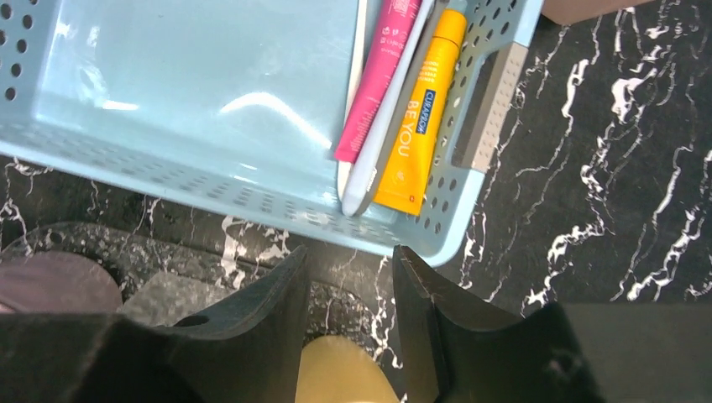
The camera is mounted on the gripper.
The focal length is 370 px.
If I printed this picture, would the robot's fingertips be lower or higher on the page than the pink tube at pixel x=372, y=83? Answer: lower
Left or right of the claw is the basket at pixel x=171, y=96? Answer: left
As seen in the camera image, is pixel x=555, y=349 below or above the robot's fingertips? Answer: below
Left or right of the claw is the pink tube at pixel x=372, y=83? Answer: right
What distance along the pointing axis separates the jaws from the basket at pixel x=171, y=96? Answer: 141mm
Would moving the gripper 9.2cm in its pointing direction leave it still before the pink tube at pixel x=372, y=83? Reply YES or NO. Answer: YES
